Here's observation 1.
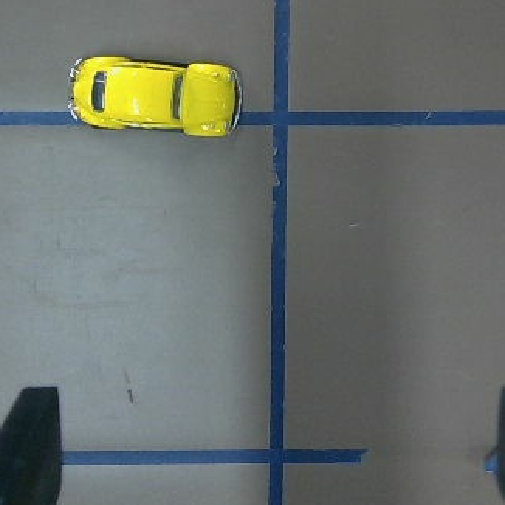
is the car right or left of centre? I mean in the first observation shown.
left
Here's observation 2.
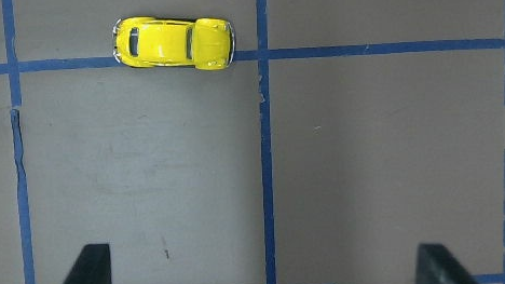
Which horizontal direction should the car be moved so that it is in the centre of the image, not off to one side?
right
